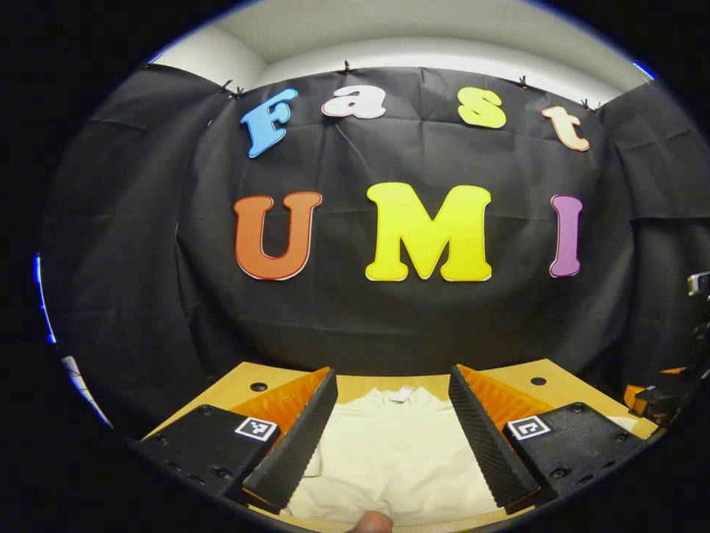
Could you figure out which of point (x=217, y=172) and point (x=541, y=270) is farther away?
Point (x=217, y=172).
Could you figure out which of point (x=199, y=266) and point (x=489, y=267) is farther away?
Point (x=199, y=266).
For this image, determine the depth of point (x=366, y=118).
I'd estimate 0.653 m.
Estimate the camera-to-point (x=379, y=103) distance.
Close to 0.647 m.
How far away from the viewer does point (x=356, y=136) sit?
About 0.653 m.
